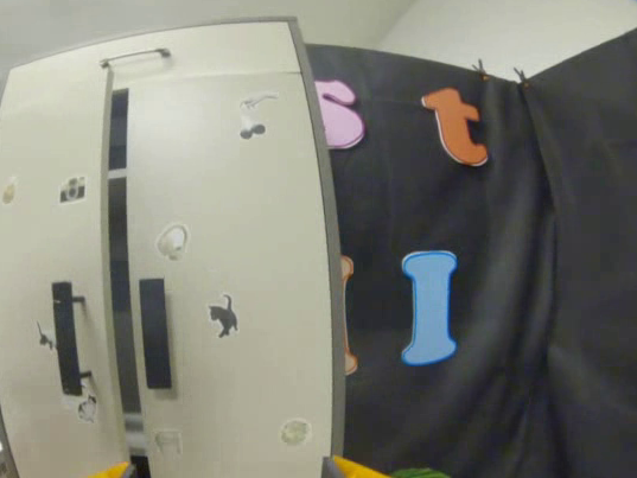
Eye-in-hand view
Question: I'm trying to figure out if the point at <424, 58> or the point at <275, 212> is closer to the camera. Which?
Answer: The point at <275, 212> is closest.

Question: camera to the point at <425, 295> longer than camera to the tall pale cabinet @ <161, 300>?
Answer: yep

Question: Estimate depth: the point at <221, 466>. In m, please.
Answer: Its depth is about 0.414 m.

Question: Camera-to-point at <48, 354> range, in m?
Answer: 0.383 m or so.

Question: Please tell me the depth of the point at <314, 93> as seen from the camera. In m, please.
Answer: 0.545 m.

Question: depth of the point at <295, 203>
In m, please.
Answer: It's about 0.497 m away.

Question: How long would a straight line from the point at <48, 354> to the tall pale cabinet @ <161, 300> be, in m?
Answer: Around 0.185 m, point to point.

